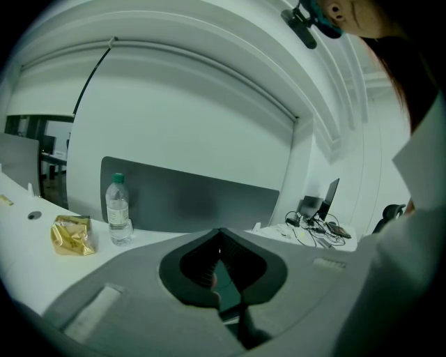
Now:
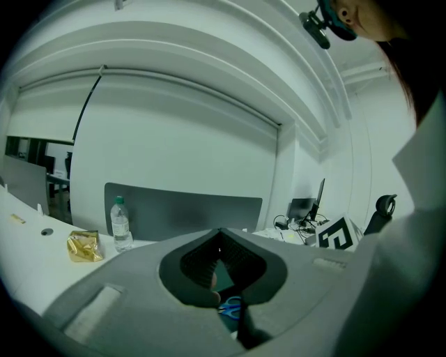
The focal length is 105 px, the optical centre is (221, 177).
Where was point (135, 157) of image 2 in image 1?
[141, 134]
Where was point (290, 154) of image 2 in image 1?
[305, 149]
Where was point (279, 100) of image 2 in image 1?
[300, 91]
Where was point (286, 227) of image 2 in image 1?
[297, 224]
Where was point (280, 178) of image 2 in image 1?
[293, 172]
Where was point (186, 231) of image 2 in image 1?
[195, 222]
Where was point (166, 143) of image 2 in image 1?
[177, 120]
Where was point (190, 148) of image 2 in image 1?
[204, 128]
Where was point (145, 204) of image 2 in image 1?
[149, 186]
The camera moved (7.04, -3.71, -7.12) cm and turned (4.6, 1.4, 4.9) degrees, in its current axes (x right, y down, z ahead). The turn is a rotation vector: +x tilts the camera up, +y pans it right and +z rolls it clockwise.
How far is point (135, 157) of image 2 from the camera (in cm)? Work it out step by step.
In image 1: (141, 134)
Lens distortion: too large to triangulate
Depth ≈ 55.2 cm
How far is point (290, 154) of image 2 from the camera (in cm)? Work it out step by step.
In image 1: (305, 149)
Lens distortion: too large to triangulate
Depth ≈ 96.1 cm
